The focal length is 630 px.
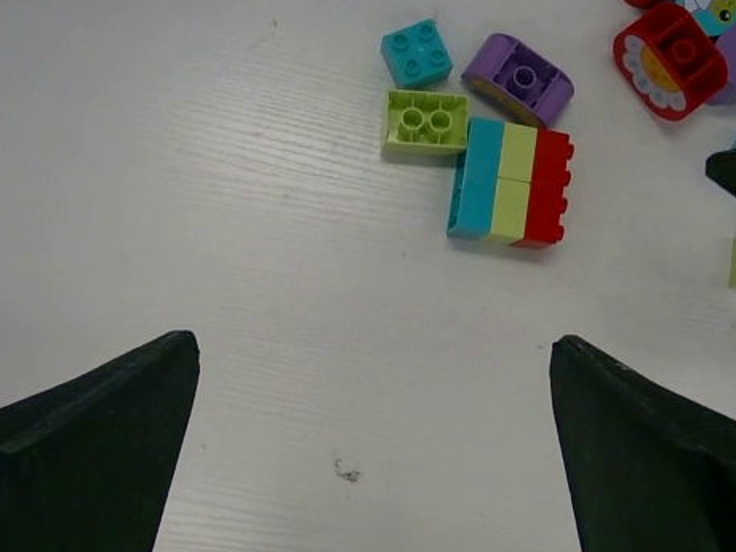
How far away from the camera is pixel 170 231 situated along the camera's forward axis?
360mm

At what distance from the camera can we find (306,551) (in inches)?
13.75

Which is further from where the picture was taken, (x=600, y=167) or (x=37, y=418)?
(x=600, y=167)

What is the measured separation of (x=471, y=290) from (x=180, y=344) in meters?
0.248

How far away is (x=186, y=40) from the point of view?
369 mm

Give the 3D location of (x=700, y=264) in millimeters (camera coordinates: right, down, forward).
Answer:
(205, -7, 375)

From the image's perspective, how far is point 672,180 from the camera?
1.243 feet

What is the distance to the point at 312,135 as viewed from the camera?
1.210 feet

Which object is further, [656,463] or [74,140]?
[74,140]

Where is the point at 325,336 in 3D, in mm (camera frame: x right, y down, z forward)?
(-24, 35, 360)

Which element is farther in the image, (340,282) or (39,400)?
(340,282)

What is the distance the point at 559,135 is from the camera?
34.5 cm

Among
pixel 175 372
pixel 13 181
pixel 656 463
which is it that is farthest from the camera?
pixel 13 181

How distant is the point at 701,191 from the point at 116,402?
37.6 centimetres

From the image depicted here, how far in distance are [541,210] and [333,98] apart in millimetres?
138

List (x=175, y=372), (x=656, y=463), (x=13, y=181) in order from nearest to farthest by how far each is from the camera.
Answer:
(x=656, y=463), (x=175, y=372), (x=13, y=181)

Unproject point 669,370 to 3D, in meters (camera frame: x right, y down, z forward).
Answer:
(0.182, 0.057, 0.369)

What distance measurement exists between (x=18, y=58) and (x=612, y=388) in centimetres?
38.3

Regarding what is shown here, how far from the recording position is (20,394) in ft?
1.142

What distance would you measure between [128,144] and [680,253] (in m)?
0.335

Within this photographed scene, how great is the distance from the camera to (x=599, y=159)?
377 millimetres

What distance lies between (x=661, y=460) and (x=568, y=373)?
47mm

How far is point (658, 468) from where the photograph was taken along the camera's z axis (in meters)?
0.084
